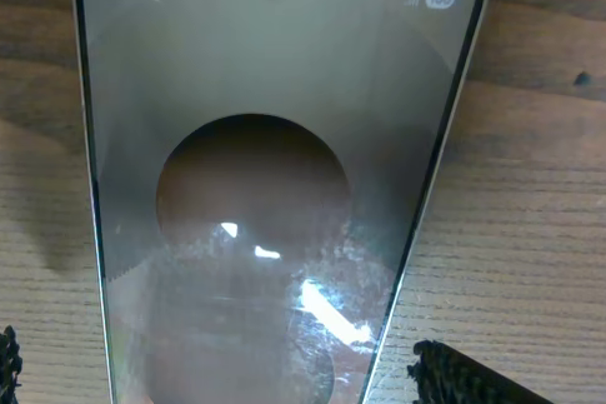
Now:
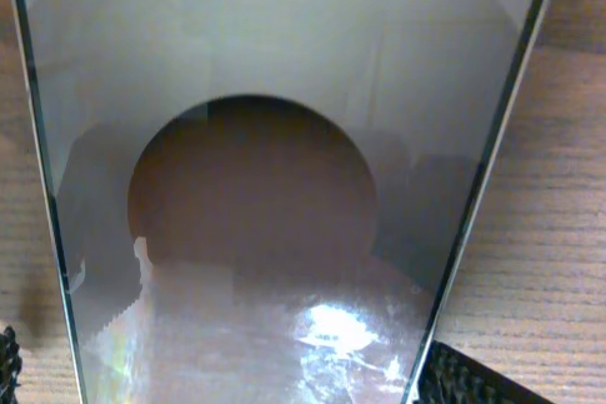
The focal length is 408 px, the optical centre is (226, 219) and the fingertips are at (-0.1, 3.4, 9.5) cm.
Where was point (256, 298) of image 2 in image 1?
[255, 272]
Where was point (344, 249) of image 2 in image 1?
[325, 234]
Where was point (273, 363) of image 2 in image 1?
[267, 327]
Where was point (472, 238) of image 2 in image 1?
[423, 226]
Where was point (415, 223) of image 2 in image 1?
[380, 214]
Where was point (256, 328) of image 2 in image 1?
[255, 297]
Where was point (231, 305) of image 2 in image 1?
[234, 278]
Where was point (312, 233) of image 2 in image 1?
[300, 221]
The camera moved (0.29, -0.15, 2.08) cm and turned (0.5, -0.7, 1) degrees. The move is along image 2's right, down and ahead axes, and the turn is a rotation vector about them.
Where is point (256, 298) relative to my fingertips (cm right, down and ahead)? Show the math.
Match in image 1: (255, 272)
Lens distortion: small
Without the rotation = (255, 272) rotated by (-0.5, 0.7, -1) degrees = (261, 275)
Parallax in y = 275 - 298 = -23 px
Pixels from centre = 275 - 219 = 56 px
Depth = (focal length · move down - pixels from centre · move ahead) / parallax = (408 · (-0.15) - 56 · 2.08) / (-23) = (-61.2 - 116.48) / (-23) = -177.68 / (-23) = 7.7 cm
Right of the camera = (x - centre x) · depth / focal length = (256 - 226) · 7.7 / 408 = 0.6 cm
Down from the camera = (y - centre y) · depth / focal length = (298 - 219) · 7.7 / 408 = 1.5 cm
Offset = (right, down, depth) - fingertips = (0.6, 1.5, 7.7) - (-0.1, 3.4, 9.5) = (0.7, -1.9, -1.8) cm
Is that point where the fingertips would close? no
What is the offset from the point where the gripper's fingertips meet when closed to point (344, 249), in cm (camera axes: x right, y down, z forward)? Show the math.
Match in image 1: (325, 234)
Lens distortion: small
Without the rotation = (325, 234) rotated by (-0.5, 0.7, -1) degrees = (331, 236)
Parallax in x = 331 - 344 = -13 px
Pixels from centre = 331 - 226 = 105 px
Depth = (focal length · move right - pixels from centre · move ahead) / parallax = (408 · 0.29 - 105 · 2.08) / (-13) = (118.32 - 218.4) / (-13) = -100.08 / (-13) = 7.7 cm
Right of the camera = (x - centre x) · depth / focal length = (344 - 226) · 7.7 / 408 = 2.2 cm
Down from the camera = (y - centre y) · depth / focal length = (249 - 219) · 7.7 / 408 = 0.6 cm
Offset = (right, down, depth) - fingertips = (2.2, 0.6, 7.7) - (-0.1, 3.4, 9.5) = (2.3, -2.8, -1.8) cm
Is that point where the fingertips would close? no
